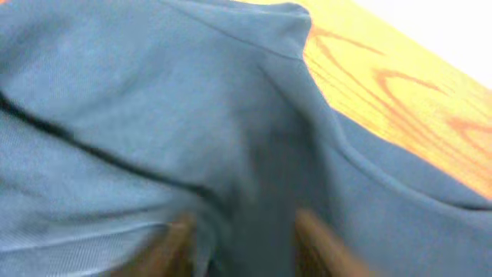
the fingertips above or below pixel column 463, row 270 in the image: above
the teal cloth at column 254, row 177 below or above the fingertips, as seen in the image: above
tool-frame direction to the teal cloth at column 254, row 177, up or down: down
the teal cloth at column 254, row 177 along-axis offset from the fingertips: 3.6 inches
